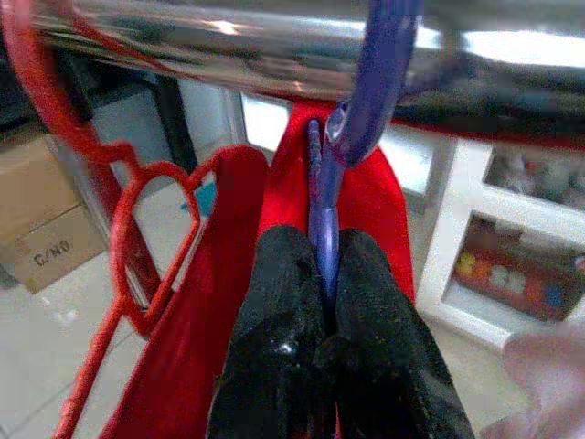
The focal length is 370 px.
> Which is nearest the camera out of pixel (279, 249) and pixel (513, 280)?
Pixel (279, 249).
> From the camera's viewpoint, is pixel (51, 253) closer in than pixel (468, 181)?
Nope.
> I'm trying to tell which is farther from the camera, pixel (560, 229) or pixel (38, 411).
Pixel (38, 411).
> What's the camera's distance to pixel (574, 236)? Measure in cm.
About 67.5 centimetres.
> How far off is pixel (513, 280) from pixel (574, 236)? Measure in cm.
About 29.6 centimetres.
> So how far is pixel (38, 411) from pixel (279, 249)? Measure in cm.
About 113.7 centimetres.
